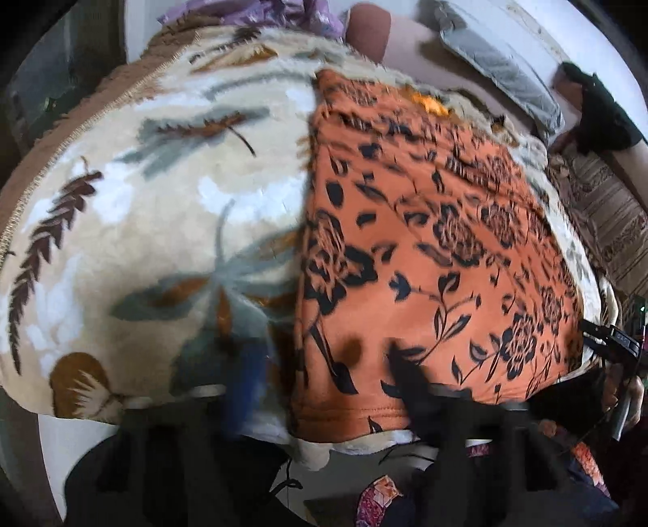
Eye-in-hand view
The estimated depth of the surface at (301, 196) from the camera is 180 mm.
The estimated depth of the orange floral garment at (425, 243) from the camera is 187 mm.
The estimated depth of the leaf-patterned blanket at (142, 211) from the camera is 138 mm.
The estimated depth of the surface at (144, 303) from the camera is 119 mm.
